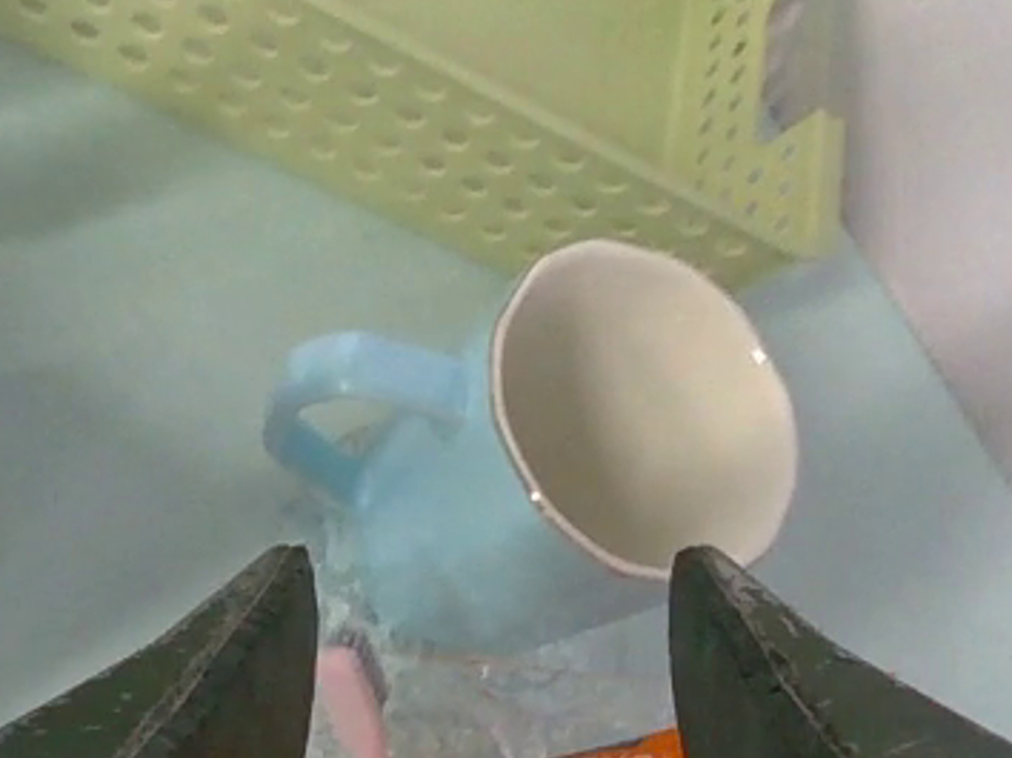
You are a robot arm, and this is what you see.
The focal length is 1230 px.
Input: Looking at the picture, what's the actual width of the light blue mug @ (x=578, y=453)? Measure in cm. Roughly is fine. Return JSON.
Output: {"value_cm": 7}
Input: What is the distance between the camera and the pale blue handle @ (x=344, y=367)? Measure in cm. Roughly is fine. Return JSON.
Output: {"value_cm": 25}
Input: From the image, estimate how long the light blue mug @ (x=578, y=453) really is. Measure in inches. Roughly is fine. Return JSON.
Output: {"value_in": 4}
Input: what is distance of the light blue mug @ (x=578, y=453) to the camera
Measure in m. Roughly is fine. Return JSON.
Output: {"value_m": 0.33}
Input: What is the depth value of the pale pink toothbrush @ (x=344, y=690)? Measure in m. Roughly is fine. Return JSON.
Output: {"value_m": 0.32}
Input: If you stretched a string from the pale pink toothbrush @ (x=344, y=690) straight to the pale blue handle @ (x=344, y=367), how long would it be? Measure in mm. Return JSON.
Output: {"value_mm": 107}
